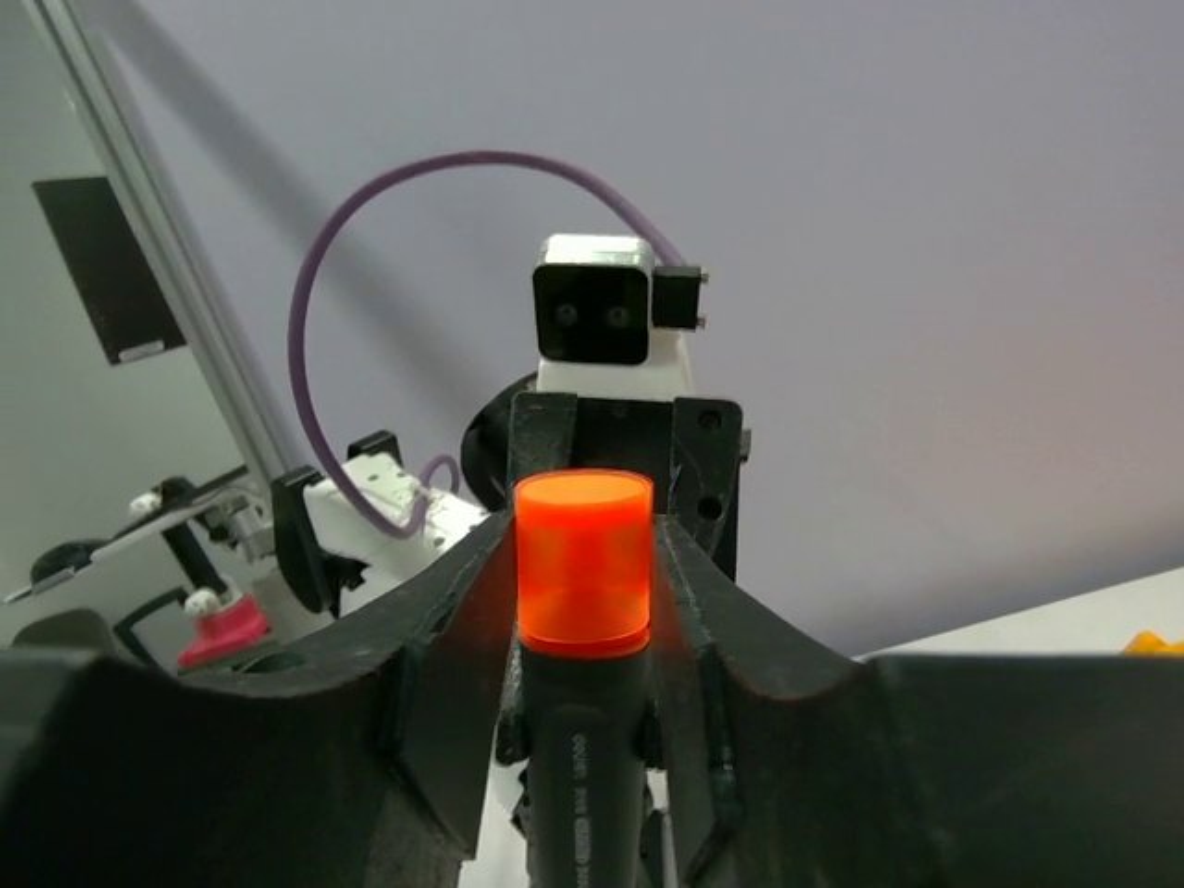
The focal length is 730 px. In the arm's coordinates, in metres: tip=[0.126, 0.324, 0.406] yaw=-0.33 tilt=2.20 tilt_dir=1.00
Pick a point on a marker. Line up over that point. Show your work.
Marker: at (581, 518)
Where the gripper would land: (579, 532)
Error right in the image ≈ 0.004 m
Error up in the image ≈ -0.015 m
Image right, in the arm's axes = (cos(yaw), sin(yaw)) = (cos(-0.33), sin(-0.33)) = (0.946, -0.324)
Image up, in the arm's axes = (-sin(yaw), cos(yaw)) = (0.324, 0.946)
Move = error right · image right + error up · image up = 0.004 · (0.946, -0.324) + (-0.015) · (0.324, 0.946) = (-0.001, -0.015) m
Goal = tip + move = (0.126, 0.324) + (-0.001, -0.015) = (0.125, 0.309) m
Distance to move = √((-0.001)² + (-0.015)²) = 0.015 m
Lined up already (within 0.02 m)? 0.015 < 0.02, so yes
